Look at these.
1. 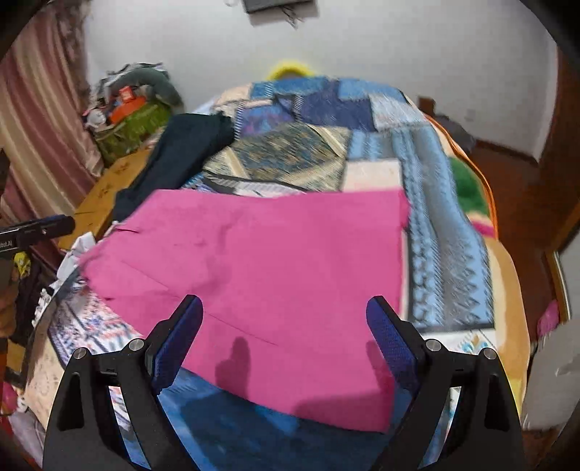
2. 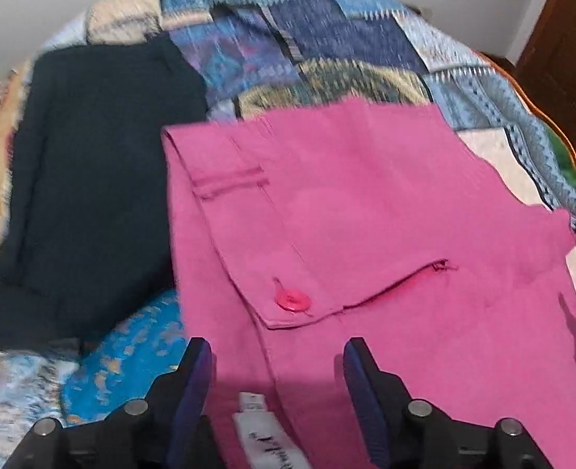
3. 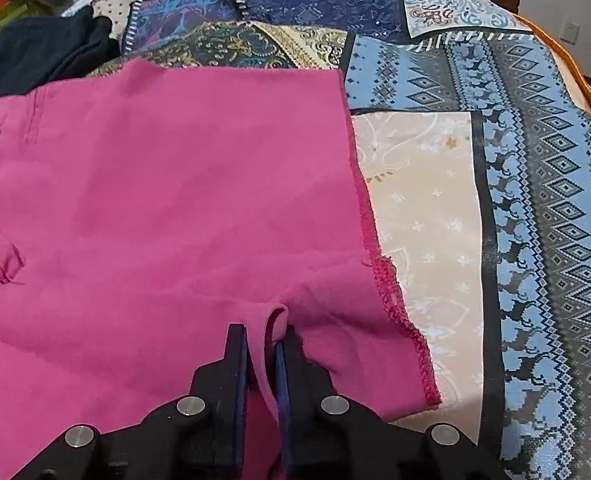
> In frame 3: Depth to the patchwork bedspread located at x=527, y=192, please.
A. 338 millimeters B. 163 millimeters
B
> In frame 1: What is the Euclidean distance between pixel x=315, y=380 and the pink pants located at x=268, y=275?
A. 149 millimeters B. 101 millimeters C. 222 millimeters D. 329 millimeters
B
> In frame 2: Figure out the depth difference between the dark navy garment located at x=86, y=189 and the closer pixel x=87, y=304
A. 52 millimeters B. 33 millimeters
B
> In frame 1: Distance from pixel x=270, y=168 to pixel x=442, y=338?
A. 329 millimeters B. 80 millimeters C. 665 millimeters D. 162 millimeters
A
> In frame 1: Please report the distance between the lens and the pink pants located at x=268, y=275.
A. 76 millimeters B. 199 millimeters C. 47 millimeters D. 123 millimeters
B
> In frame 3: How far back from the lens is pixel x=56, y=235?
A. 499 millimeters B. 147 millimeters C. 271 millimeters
B
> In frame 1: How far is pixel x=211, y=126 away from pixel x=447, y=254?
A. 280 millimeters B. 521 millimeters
B
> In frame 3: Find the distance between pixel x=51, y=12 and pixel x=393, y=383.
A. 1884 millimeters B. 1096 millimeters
A
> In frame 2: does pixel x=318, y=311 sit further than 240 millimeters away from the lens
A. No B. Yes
A
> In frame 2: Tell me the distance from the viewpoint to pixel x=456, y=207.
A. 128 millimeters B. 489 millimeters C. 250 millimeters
C
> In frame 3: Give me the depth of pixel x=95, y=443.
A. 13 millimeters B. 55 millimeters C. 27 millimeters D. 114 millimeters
B
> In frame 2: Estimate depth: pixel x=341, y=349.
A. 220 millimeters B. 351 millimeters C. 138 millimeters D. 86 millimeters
C
